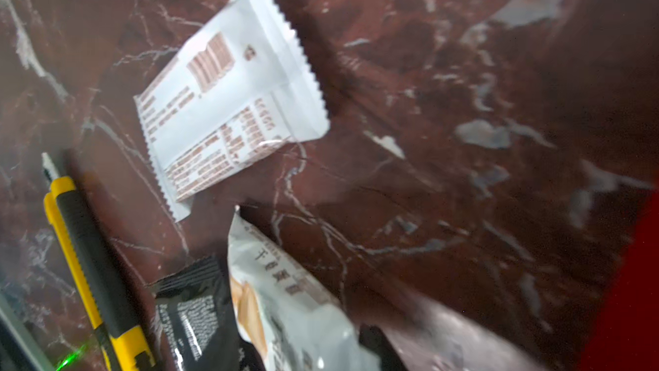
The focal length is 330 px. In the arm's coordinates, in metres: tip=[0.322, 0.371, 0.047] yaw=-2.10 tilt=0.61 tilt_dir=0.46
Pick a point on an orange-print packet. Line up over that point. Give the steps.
Orange-print packet: pixel (293, 340)
Going straight down, the gripper lands at: (297, 343)
Offset right in the picture ≈ 0.003 m
Offset up in the picture ≈ 0.006 m
Picture right, in the arm's axes = (cos(yaw), sin(yaw)) = (cos(-2.10), sin(-2.10)) = (-0.505, -0.863)
Picture up, in the arm's axes = (-sin(yaw), cos(yaw)) = (0.863, -0.505)
Move = offset right × picture right + offset up × picture up = 0.003 × (-0.505, -0.863) + 0.006 × (0.863, -0.505) = (0.004, -0.006) m
Goal = tip + move = (0.322, 0.371) + (0.004, -0.006) = (0.326, 0.365) m
Length of the move = √(0.004² + (-0.006)²) = 0.007 m
Already lined up (within 0.02 m)? 0.007 < 0.02, so yes
